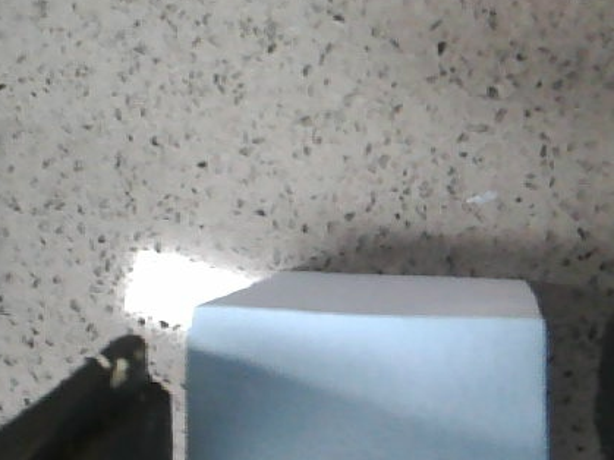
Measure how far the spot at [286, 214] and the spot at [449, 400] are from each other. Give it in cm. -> about 7.8 cm
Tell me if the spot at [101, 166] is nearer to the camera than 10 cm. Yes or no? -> no
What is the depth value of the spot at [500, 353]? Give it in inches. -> about 4.3 in
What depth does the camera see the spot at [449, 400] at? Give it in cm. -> about 11.1 cm
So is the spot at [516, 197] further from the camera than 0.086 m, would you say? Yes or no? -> yes
